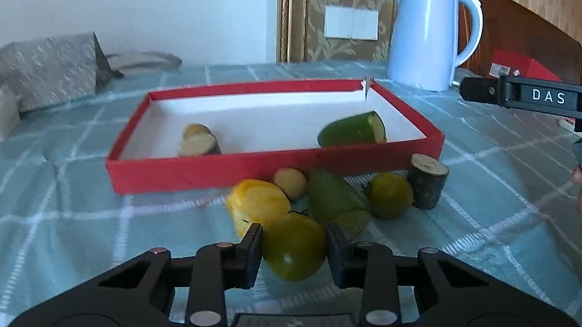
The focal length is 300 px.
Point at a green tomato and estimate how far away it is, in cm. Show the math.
Position in the image: (295, 246)
Edges: (266, 263), (324, 230)
Apparent span = √((324 − 266)² + (263 − 230)²) = 67 px
Actual span ≈ 3.1 cm
Distance from the camera = focal length × actual span / apparent span = 300 × 3.1 / 67 = 13.9 cm
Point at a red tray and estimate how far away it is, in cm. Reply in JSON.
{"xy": [256, 164], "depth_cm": 23.7}
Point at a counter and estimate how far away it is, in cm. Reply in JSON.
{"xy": [57, 212], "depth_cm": 19.4}
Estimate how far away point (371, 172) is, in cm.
27.2
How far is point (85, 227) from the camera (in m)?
0.186
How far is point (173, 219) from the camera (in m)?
0.210
